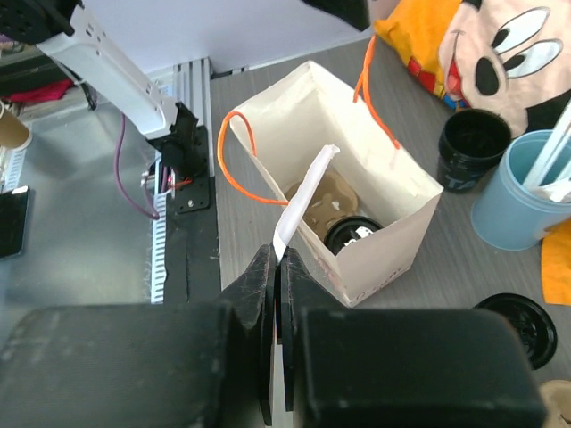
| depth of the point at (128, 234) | 26.3 in |
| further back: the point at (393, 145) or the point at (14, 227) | The point at (14, 227) |
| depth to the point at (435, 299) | 20.4 in |
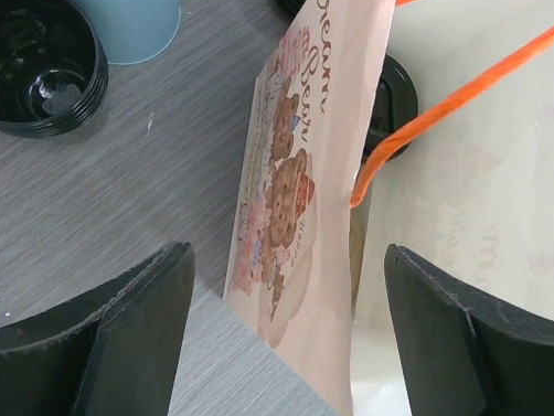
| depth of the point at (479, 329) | 3.0 in |
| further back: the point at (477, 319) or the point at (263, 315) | The point at (263, 315) |
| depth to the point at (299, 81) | 8.8 in |
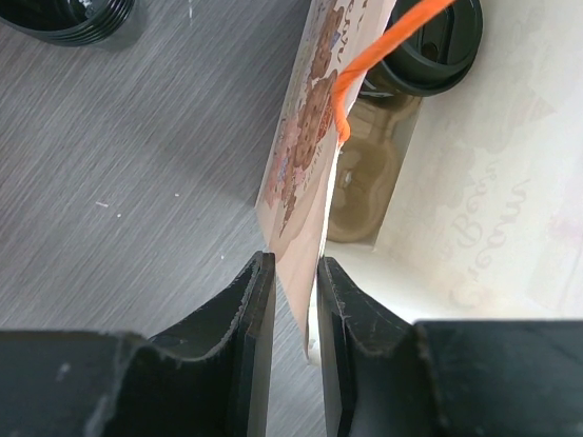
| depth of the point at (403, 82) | 10.6 in |
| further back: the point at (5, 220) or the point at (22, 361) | The point at (5, 220) |
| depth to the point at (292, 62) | 14.7 in |
